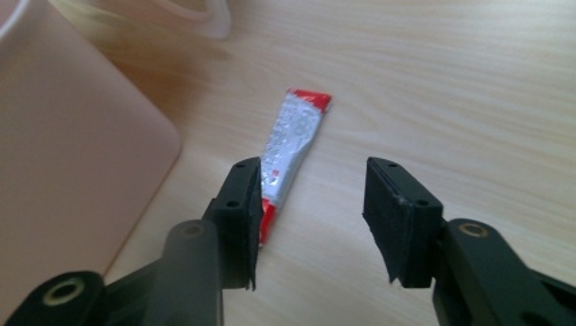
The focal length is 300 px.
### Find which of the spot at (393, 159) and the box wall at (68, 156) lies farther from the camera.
The spot at (393, 159).

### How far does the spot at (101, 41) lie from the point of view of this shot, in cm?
29.8 cm.

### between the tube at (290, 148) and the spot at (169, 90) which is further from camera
The spot at (169, 90).

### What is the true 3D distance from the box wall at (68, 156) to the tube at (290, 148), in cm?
12.1 cm.

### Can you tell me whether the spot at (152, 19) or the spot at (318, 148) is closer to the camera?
The spot at (318, 148).

